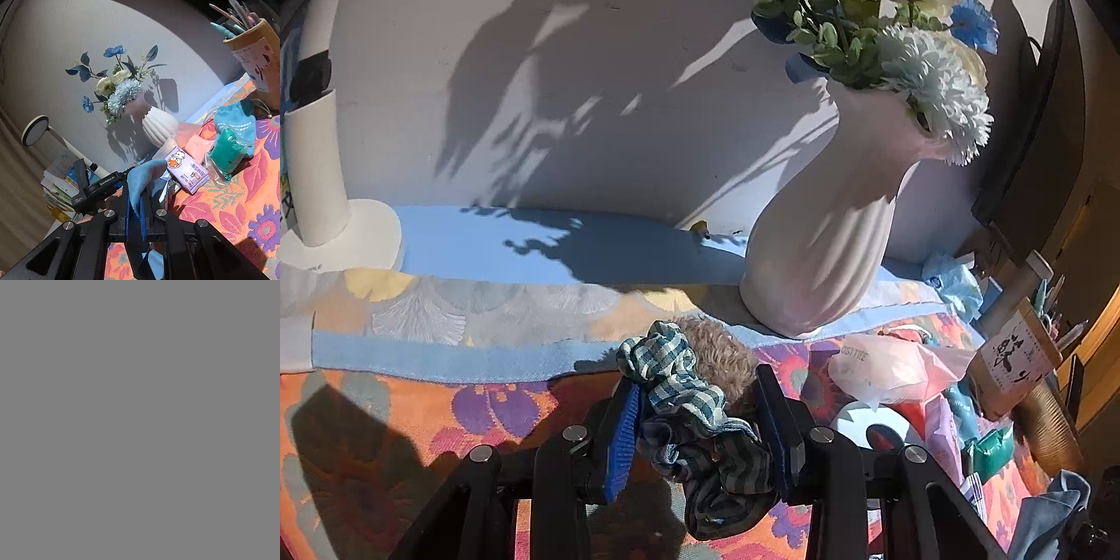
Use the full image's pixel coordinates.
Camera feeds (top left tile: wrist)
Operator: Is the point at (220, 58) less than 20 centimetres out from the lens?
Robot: no
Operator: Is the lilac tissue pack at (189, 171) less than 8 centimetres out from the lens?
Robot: no
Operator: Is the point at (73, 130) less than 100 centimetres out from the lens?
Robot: yes
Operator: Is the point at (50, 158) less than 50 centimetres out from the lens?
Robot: no
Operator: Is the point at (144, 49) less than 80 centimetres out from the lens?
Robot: yes
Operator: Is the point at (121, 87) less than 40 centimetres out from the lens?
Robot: yes
